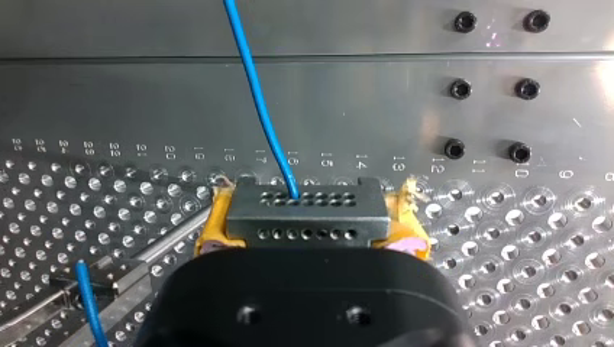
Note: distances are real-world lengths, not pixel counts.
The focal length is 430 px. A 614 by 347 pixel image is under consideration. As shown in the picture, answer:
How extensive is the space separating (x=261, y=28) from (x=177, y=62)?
56 mm

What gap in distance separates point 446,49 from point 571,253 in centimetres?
12.2

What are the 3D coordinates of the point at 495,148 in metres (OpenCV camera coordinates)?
(0.095, -0.015, 0.218)

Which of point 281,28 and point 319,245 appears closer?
point 319,245

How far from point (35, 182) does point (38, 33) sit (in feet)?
0.34

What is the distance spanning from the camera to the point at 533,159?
0.21 m

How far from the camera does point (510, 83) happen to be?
0.21 m

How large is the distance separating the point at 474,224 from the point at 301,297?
0.594ft

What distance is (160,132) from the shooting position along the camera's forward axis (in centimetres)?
26.8

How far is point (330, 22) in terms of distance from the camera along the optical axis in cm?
22.1

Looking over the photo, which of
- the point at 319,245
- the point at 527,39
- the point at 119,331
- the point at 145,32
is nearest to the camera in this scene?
the point at 319,245

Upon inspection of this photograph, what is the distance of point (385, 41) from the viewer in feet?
0.71

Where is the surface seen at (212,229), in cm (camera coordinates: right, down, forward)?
(-2.6, 1.4, 12.1)

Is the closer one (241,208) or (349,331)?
(349,331)

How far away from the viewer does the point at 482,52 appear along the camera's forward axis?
0.678ft

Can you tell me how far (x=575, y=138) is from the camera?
207 millimetres

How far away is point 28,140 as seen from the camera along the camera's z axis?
298 mm

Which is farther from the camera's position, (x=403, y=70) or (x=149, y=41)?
(x=149, y=41)

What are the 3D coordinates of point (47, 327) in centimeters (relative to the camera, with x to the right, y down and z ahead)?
(-20.8, 12.0, 35.0)

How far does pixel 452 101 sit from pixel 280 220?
5.44 inches

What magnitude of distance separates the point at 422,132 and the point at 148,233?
19.1 centimetres

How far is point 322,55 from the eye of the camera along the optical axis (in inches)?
8.96

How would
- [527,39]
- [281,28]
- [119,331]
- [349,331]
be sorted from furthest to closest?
1. [119,331]
2. [281,28]
3. [527,39]
4. [349,331]
